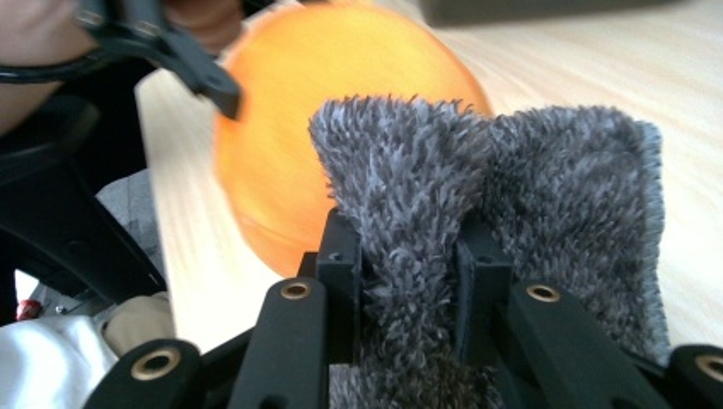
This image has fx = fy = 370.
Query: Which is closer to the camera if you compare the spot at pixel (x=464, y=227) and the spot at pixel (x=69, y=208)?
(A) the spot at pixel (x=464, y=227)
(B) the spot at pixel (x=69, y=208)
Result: A
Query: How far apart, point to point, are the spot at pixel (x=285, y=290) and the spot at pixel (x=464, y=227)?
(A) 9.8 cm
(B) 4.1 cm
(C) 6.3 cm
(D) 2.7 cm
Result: B
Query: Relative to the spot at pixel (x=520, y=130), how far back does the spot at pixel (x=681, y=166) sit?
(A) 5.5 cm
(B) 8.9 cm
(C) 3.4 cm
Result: B
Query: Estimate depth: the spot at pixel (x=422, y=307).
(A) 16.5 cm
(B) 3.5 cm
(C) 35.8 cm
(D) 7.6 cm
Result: D
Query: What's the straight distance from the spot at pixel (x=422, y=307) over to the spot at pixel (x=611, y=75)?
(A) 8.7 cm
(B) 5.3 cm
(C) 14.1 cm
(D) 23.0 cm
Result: D
